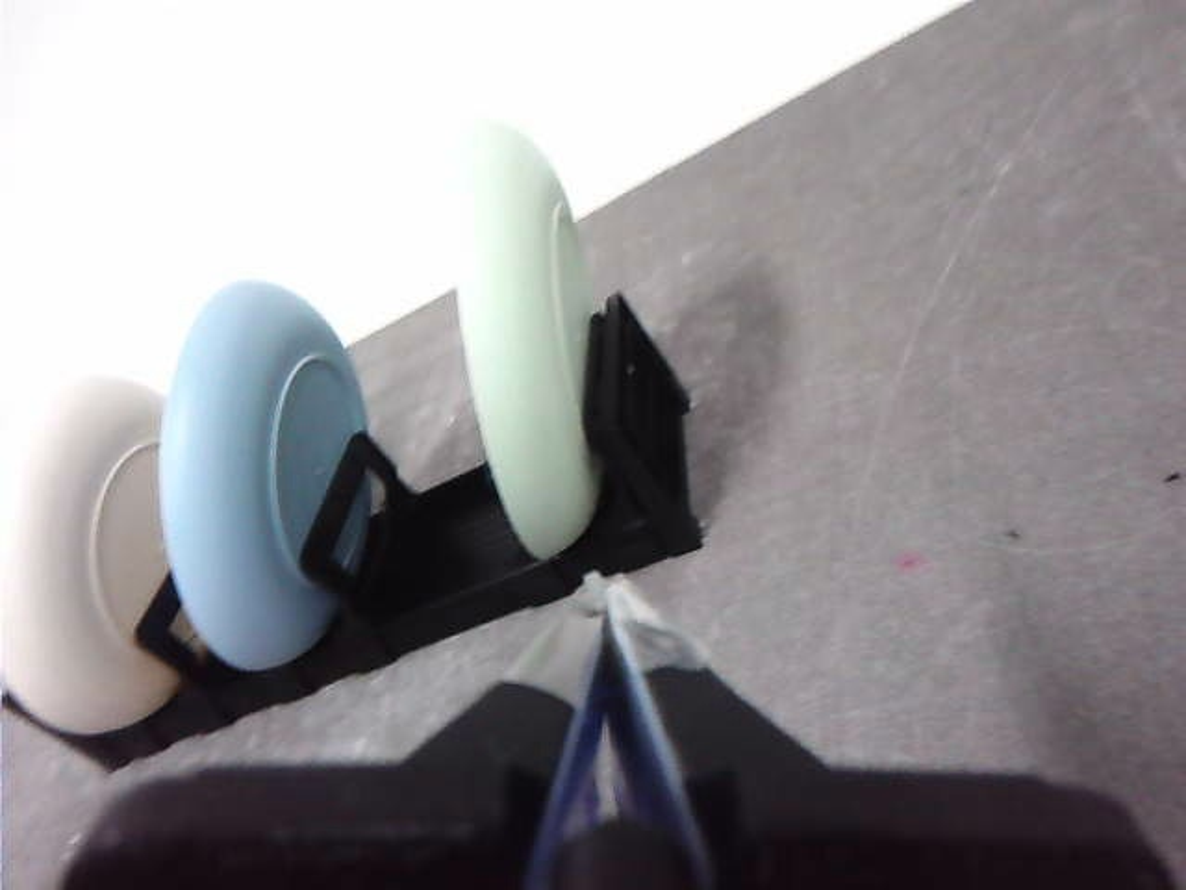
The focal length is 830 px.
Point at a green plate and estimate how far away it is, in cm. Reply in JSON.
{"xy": [532, 334], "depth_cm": 30.3}
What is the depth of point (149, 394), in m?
0.469
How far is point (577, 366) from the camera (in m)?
0.350
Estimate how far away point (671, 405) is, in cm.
44.7
